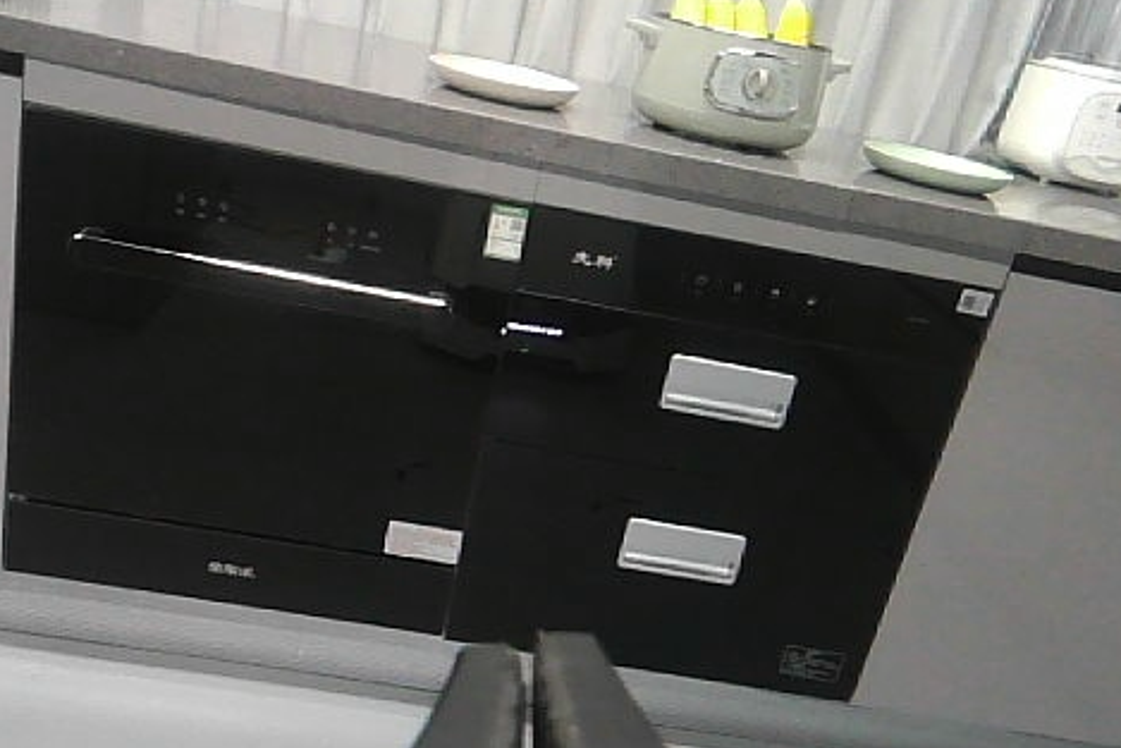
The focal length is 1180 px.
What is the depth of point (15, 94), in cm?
132.1
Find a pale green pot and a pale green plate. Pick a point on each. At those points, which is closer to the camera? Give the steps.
Pale green pot: at (737, 87), depth ≈ 143.4 cm
Pale green plate: at (935, 166), depth ≈ 163.4 cm
Compare the depths: 143.4 < 163.4
Answer: pale green pot
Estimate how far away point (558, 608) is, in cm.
162.4
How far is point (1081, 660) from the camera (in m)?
1.674
